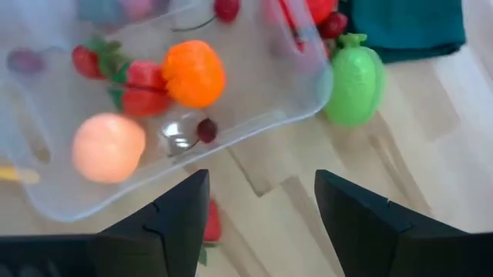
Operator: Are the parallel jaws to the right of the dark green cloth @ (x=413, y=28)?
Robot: No.
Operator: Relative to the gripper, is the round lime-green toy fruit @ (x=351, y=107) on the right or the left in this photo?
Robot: Right.
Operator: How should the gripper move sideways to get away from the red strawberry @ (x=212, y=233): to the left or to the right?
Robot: Right.
